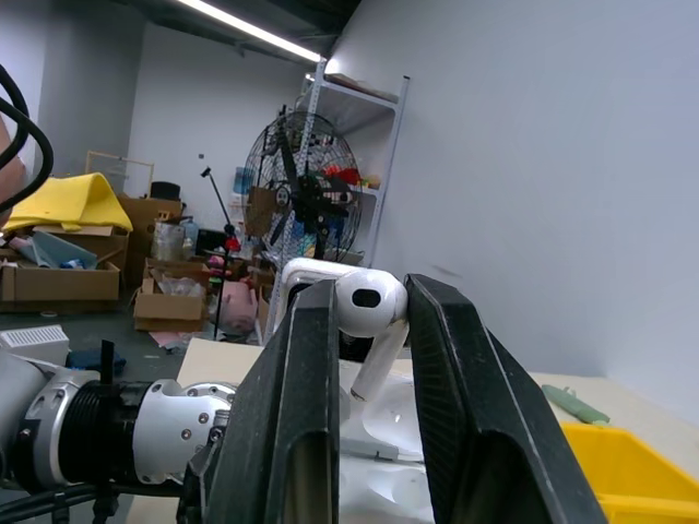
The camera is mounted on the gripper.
Does this frame include the smooth white earbud? (Y/N)
Answer:
Y
